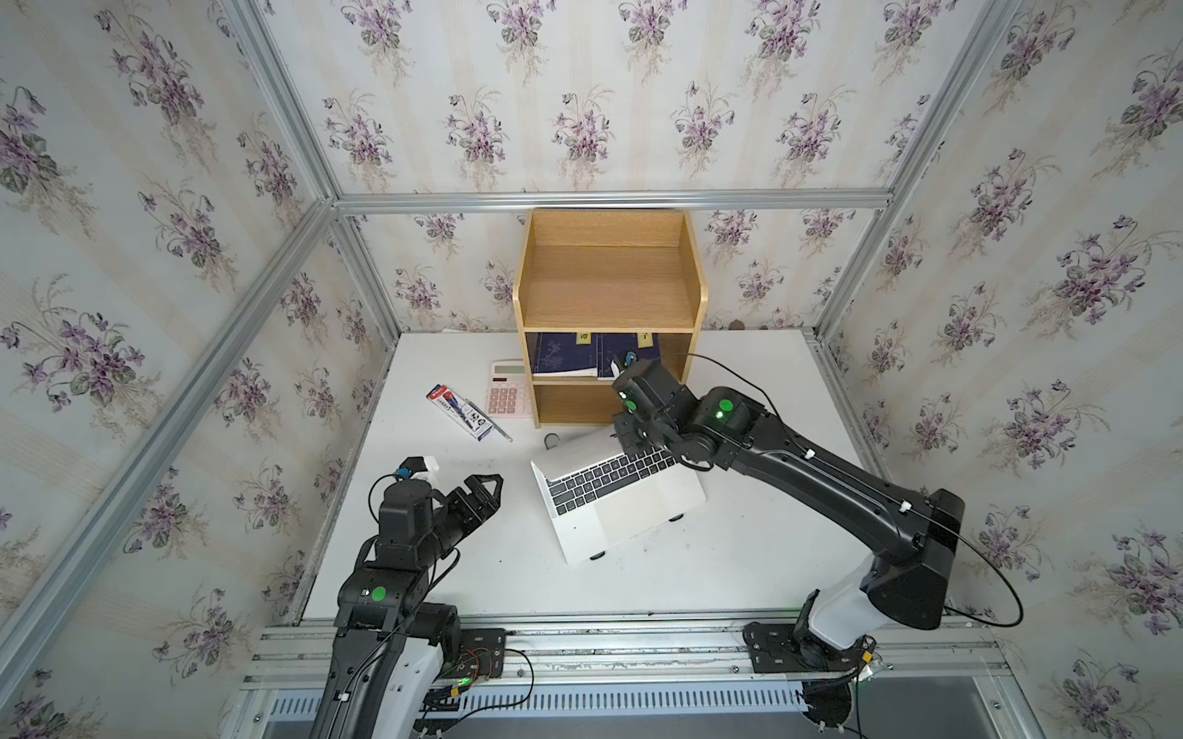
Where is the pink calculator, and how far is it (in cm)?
(508, 396), 106.7 cm
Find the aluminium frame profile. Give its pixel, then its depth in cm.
(333, 205), 94.1 cm
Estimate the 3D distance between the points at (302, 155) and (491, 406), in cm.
61.9
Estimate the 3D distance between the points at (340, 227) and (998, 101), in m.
1.257
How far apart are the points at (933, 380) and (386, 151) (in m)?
1.192
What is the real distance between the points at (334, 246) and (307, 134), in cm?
23.0
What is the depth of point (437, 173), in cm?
94.7
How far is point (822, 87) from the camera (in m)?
0.836
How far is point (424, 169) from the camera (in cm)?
94.2
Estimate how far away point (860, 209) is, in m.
1.008
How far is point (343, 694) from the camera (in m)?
0.451
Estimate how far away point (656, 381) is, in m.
0.530
